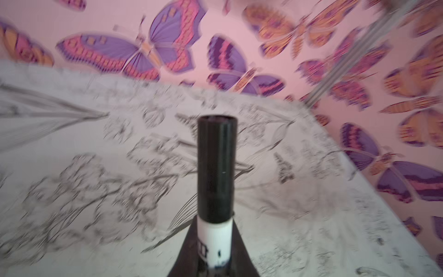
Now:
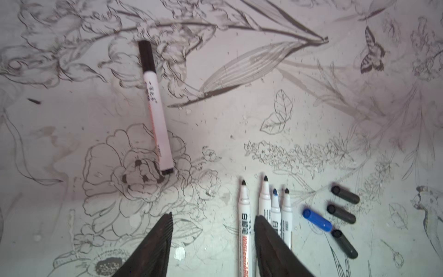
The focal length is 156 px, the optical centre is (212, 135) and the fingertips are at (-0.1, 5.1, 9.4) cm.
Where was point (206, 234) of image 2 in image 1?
out of view
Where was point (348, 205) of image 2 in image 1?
out of view
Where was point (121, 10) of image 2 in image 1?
[109, 179]
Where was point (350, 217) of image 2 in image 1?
out of view
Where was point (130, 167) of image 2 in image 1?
out of view
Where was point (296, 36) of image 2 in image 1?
[232, 169]
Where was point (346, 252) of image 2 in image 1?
out of view
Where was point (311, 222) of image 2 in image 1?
out of view
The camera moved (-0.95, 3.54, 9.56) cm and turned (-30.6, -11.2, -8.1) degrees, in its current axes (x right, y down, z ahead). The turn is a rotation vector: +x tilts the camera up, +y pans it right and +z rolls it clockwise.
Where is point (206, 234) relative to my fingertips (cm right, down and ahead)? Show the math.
Match in image 1: out of view, so can't triangulate
Depth by eye ≈ 17.1 cm
Right of the camera ≈ -0.7 cm
Down from the camera ≈ 10.2 cm
From the fingertips = (right, down, depth) - fingertips = (-0.7, 10.2, 17.1) - (-0.1, 5.1, 9.4) = (-0.6, 5.1, 7.7) cm
Between the fingers? no
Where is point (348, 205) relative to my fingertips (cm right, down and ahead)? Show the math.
Match in image 1: out of view, so can't triangulate
Depth by eye ≈ 22.2 cm
Right of the camera ≈ 19.5 cm
Down from the camera ≈ 9.4 cm
From the fingertips = (right, down, depth) - fingertips = (19.5, 9.4, 22.2) - (-0.1, 5.1, 9.4) = (19.6, 4.3, 12.8) cm
Between the fingers? no
